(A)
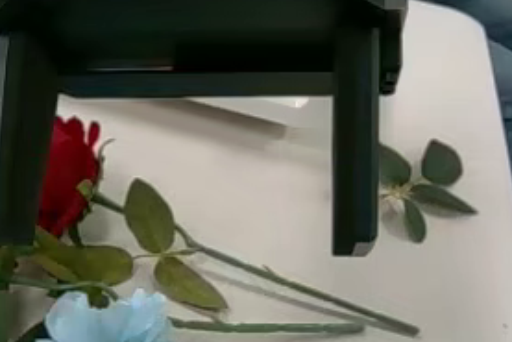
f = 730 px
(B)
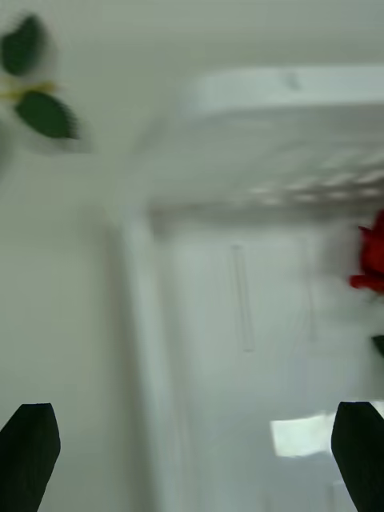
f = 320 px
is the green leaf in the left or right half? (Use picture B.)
left
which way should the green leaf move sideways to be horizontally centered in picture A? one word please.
right
